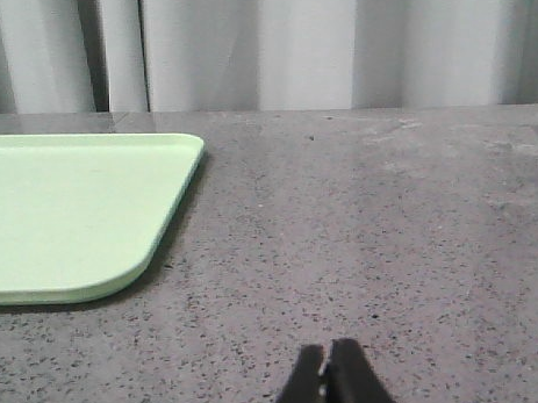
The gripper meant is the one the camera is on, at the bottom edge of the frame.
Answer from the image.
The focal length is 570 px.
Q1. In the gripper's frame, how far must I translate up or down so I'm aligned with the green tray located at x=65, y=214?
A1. It's 5.6 centimeters down.

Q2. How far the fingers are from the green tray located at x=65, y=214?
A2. Estimated at 32.8 centimeters.

